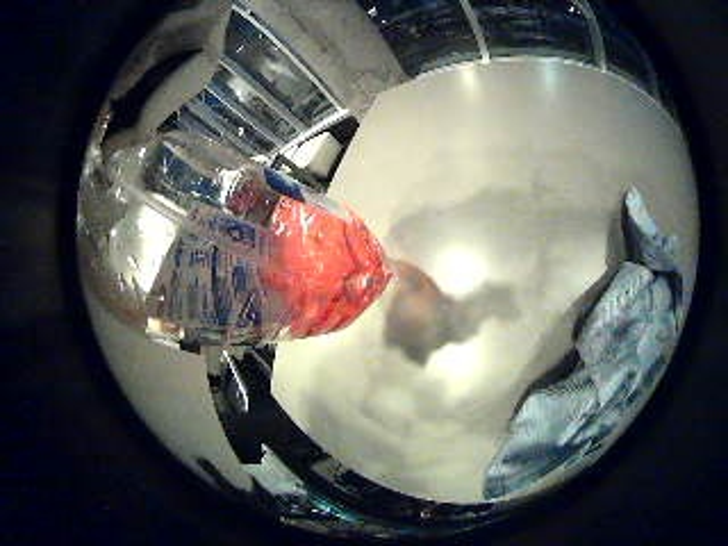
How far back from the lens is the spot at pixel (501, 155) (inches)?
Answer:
8
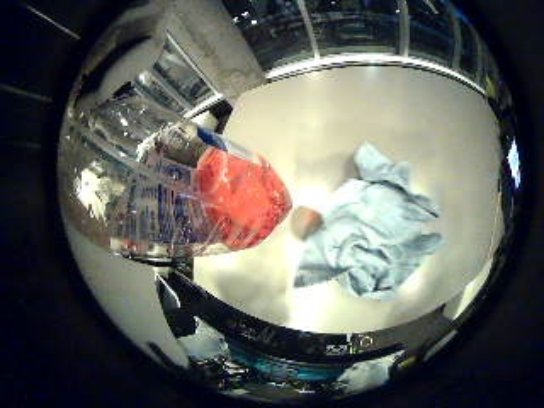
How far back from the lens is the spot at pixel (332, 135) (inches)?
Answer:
14
